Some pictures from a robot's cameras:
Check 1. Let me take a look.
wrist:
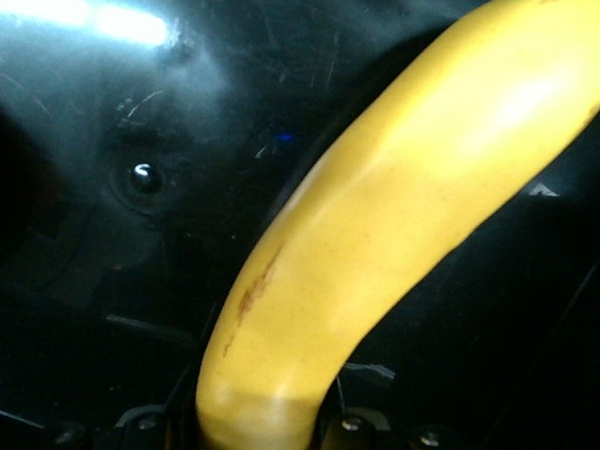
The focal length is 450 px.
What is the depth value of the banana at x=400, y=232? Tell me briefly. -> Around 3.9 inches.
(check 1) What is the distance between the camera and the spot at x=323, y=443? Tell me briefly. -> Roughly 4.4 inches.
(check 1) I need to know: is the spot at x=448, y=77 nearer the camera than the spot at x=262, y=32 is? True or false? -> true
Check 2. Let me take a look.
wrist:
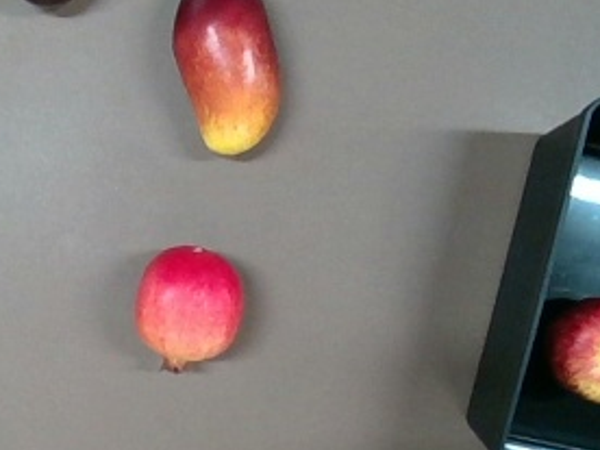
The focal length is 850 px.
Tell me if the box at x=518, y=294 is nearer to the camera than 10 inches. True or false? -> false
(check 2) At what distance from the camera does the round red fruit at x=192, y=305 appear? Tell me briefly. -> Roughly 21.4 inches.
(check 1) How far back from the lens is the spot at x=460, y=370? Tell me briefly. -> Looks like 6.5 inches.
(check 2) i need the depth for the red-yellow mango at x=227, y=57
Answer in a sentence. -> It's roughly 22.1 inches from the lens.
